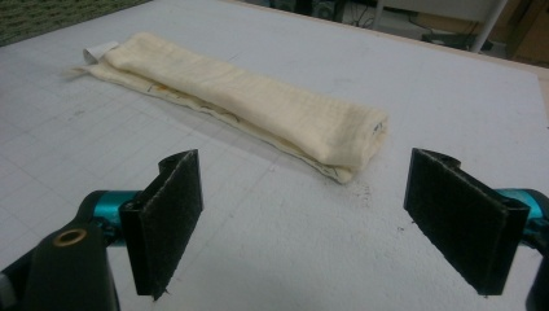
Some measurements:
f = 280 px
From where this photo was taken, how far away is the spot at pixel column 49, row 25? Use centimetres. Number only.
38.3

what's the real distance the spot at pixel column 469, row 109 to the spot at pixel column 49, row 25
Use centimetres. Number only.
52.9

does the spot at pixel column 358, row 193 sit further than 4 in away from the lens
yes

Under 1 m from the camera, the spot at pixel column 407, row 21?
no

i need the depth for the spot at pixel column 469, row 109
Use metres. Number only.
0.277

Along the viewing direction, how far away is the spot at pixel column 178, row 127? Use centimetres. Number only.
24.3

